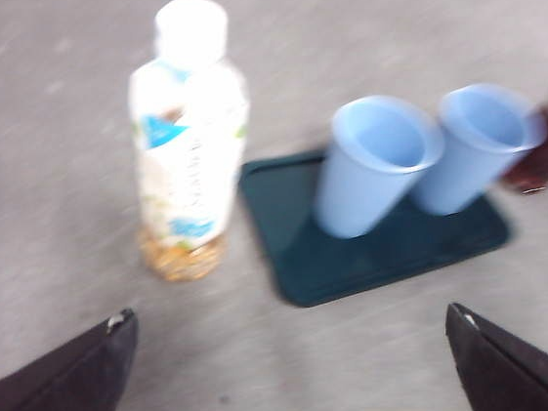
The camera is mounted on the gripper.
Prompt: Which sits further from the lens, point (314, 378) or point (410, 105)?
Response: Point (410, 105) sits farther back.

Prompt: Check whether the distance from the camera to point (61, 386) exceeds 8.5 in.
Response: nope

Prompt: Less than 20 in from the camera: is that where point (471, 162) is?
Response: yep

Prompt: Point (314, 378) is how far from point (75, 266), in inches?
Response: I get 8.3 in.

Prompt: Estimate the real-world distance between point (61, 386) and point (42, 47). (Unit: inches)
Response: Roughly 20.9 in.

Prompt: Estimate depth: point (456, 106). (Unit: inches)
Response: Point (456, 106) sits about 16.4 in away.

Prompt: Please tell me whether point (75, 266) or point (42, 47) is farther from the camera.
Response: The more distant is point (42, 47).

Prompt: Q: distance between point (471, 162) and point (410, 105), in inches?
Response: Around 7.9 in.

